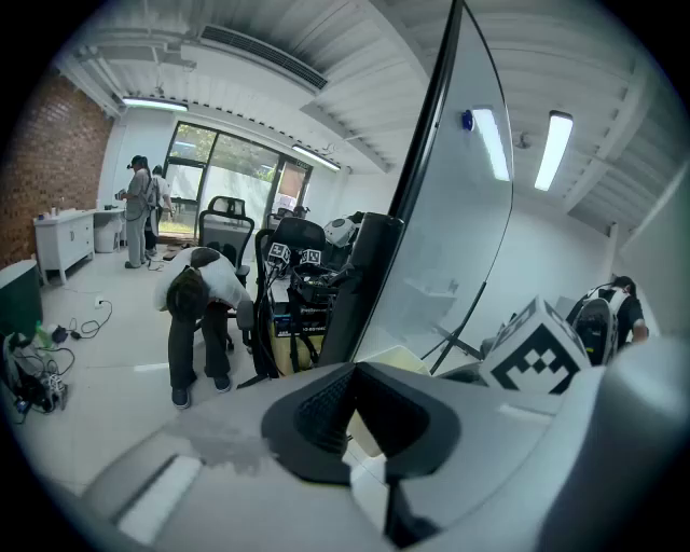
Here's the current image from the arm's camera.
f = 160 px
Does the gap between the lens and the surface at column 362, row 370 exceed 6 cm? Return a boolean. true
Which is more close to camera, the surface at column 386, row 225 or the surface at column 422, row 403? the surface at column 422, row 403
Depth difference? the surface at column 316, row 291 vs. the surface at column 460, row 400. 54.9 cm
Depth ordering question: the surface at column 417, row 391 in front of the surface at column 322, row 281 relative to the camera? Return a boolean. true
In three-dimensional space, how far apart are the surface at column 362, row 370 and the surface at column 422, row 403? 4.4 cm
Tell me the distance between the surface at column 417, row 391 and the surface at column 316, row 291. 55.5 cm
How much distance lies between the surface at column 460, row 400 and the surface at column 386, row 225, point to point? 11.4 cm
